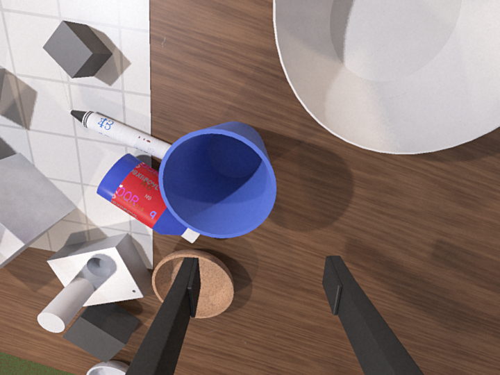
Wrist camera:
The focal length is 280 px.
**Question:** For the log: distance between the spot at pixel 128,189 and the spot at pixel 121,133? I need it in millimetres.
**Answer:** 55 mm

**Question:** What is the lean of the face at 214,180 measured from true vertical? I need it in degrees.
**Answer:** 9 degrees

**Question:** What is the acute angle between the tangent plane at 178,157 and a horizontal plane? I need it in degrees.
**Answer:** 82 degrees

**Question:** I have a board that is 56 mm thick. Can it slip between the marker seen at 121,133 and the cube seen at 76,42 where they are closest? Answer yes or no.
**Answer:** no

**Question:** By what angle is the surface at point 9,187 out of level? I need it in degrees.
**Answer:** 90 degrees

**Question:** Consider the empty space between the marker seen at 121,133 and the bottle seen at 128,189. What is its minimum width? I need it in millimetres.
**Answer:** 7 mm

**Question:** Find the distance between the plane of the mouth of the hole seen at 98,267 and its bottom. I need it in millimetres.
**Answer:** 13 mm

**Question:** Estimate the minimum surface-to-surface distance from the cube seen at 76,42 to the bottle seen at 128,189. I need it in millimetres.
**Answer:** 74 mm

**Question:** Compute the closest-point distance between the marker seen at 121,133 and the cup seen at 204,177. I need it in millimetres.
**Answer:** 17 mm

